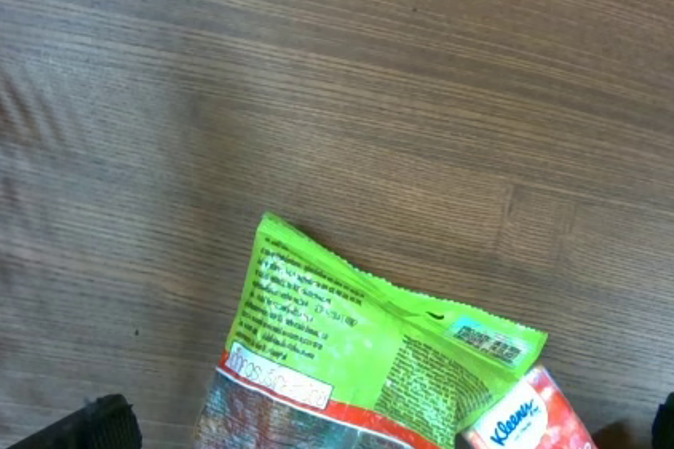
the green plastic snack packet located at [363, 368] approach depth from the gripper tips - 104 mm
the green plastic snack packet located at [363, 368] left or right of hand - left
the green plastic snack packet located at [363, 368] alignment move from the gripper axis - left: 15 mm and down: 75 mm
